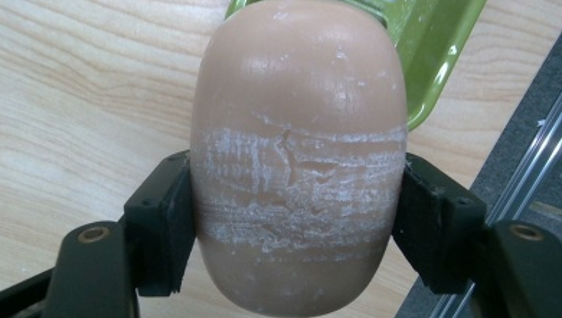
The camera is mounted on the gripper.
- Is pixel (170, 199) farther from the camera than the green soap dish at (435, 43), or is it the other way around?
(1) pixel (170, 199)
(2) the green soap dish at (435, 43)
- (2)
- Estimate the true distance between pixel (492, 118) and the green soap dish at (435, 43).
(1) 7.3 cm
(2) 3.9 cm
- (1)
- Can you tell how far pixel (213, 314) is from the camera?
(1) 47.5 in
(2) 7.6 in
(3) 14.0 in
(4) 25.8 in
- (2)
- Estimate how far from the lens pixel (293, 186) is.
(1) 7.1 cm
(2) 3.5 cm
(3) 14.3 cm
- (1)
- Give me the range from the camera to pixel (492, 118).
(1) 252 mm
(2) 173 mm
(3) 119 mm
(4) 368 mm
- (2)
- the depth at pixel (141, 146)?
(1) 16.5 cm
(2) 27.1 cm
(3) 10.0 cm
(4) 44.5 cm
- (1)
